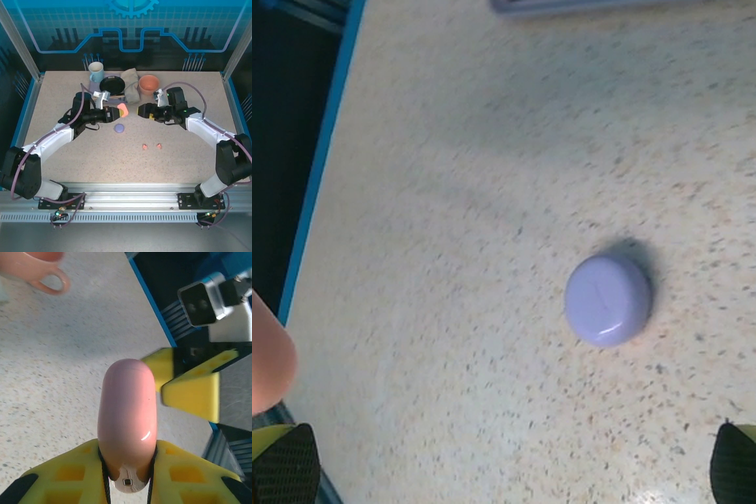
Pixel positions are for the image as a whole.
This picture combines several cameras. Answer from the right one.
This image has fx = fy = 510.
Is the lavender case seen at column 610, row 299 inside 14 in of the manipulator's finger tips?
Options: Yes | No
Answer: Yes
